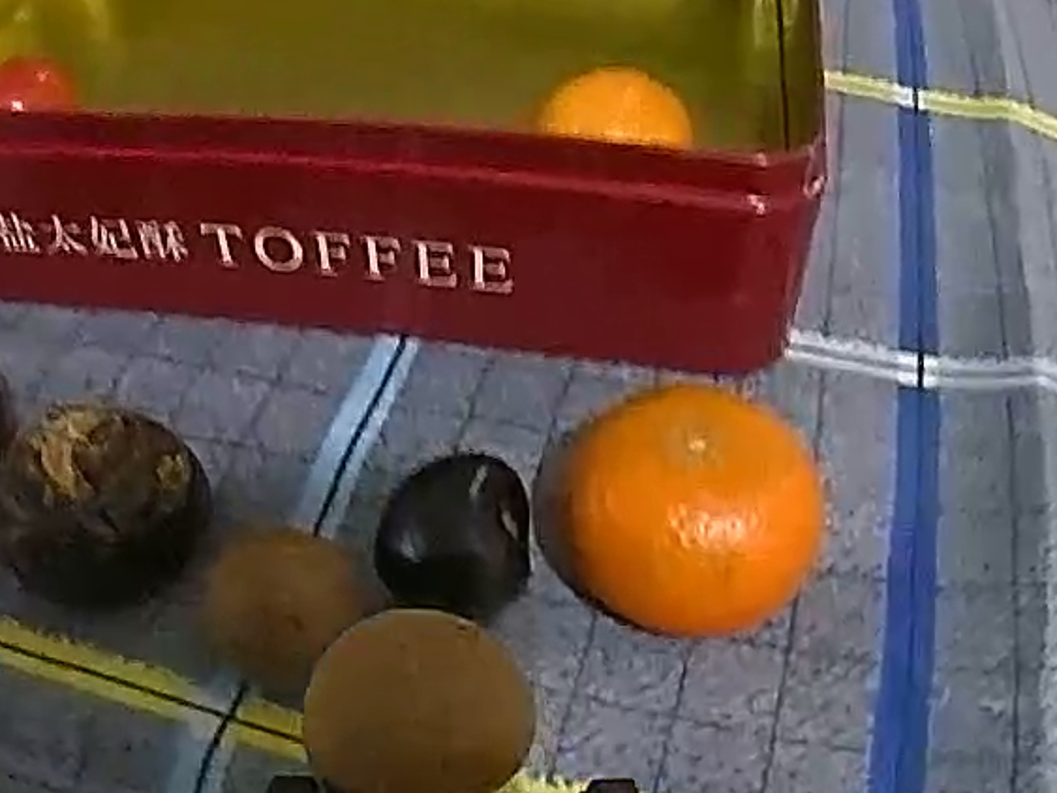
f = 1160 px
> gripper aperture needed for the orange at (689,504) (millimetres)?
41
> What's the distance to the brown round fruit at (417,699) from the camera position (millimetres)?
119
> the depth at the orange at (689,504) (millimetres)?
169
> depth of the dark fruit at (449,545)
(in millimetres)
178
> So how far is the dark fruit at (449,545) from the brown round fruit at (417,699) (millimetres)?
61
